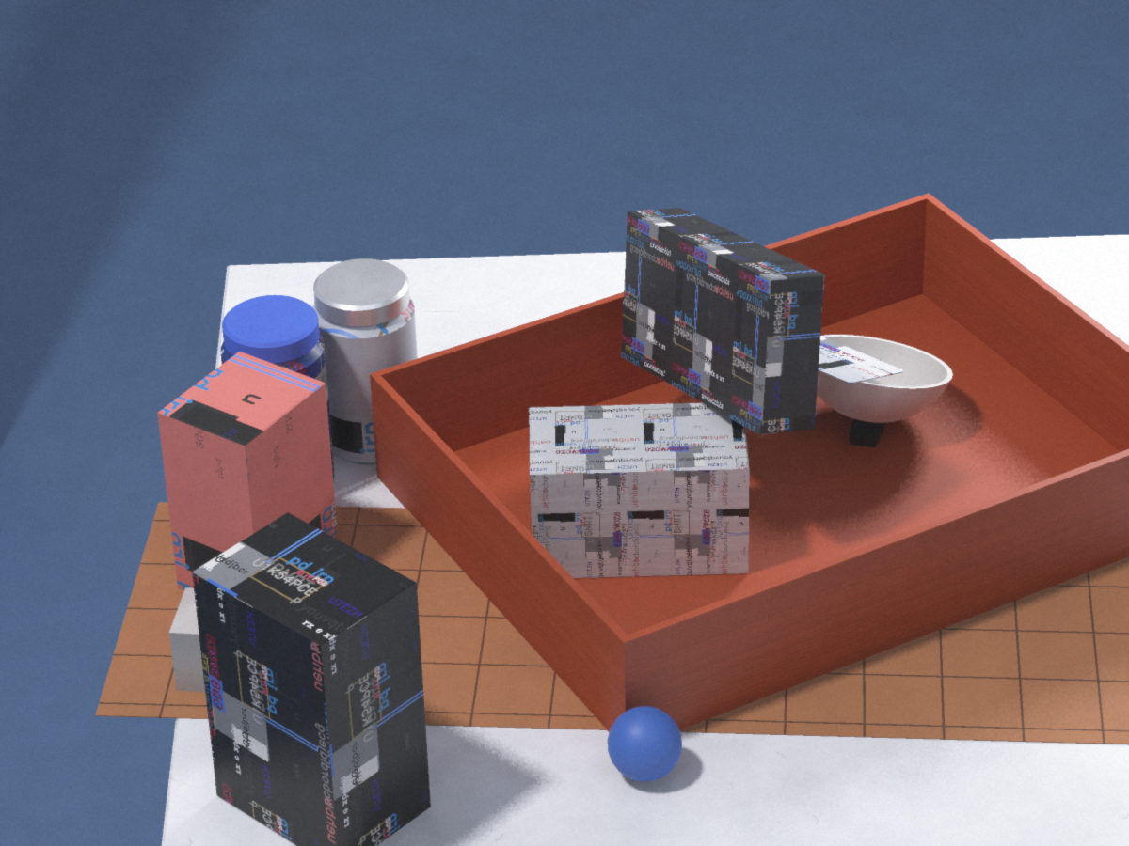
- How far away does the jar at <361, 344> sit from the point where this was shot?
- About 1.96 meters.
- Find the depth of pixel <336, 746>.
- About 1.67 meters.
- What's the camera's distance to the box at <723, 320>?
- About 1.88 meters.
